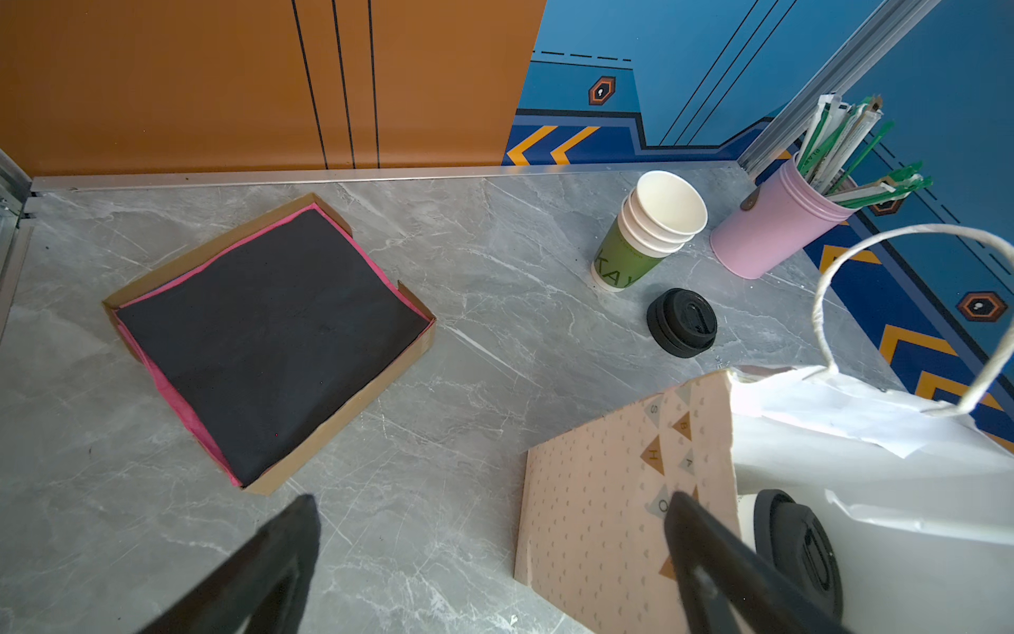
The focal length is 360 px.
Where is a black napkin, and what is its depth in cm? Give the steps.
Position in the image: (269, 334)
Edges: (225, 253), (338, 408)
Apparent size = √((338 − 225)² + (408 − 253)²) = 192 px
Real size ≈ 19.2 cm
Distance from the camera = focal length × real size ÷ apparent size = 360 × 19.2 ÷ 192 = 36.0 cm
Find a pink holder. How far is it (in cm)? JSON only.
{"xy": [773, 231], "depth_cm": 52.4}
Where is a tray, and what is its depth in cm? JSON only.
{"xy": [351, 411], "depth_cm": 33.2}
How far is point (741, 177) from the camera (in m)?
0.746
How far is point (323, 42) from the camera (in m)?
0.388
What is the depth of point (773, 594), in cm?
6.3
